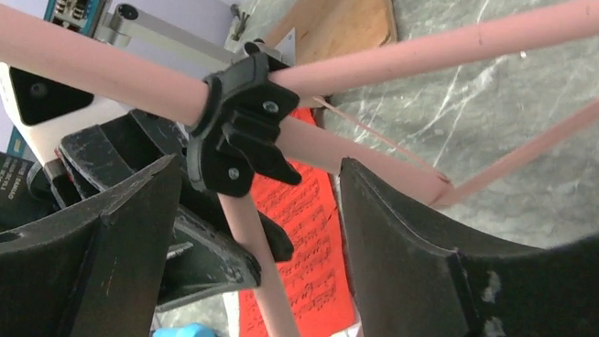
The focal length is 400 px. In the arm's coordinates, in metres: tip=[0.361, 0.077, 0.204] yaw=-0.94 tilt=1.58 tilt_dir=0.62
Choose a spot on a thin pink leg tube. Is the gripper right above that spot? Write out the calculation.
Thin pink leg tube: pixel (593, 16)
Spot straight below the gripper: (278, 172)
Gap right in the picture ~ 0.101 m
Gap up in the picture ~ 0.021 m
Picture right, in the arm's axes = (cos(yaw), sin(yaw)) = (cos(-0.94), sin(-0.94)) = (0.590, -0.808)
Picture up, in the arm's axes = (-sin(yaw), cos(yaw)) = (0.808, 0.590)
Move = gap right * picture right + gap up * picture up = 0.101 * (0.590, -0.808) + 0.021 * (0.808, 0.590) = (0.077, -0.069) m
Target = tip + move = (0.361, 0.077) + (0.077, -0.069) = (0.438, 0.008) m
Length of the move = sqrt(0.077**2 + (-0.069)**2) = 0.103 m
Lined up (within 0.02 m)? 0.103 >= 0.02, so no
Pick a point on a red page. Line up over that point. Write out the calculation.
Red page: pixel (299, 206)
Spot straight below the gripper: (278, 172)
Gap right in the picture ~ -0.229 m (measured parallel to the ground, though from here the point appears right of the landing spot)
Gap up in the picture ~ 0.140 m (measured parallel to the ground, though from here the point appears below the landing spot)
Picture right, in the arm's axes = (cos(yaw), sin(yaw)) = (cos(-0.94), sin(-0.94)) = (0.590, -0.808)
Picture up, in the arm's axes = (-sin(yaw), cos(yaw)) = (0.808, 0.590)
Move = gap right * picture right + gap up * picture up = -0.229 * (0.590, -0.808) + 0.140 * (0.808, 0.590) = (-0.022, 0.268) m
Target = tip + move = (0.361, 0.077) + (-0.022, 0.268) = (0.339, 0.345) m
Length of the move = sqrt((-0.022)**2 + 0.268**2) = 0.269 m
Already lined up (within 0.02 m)? 0.269 >= 0.02, so no
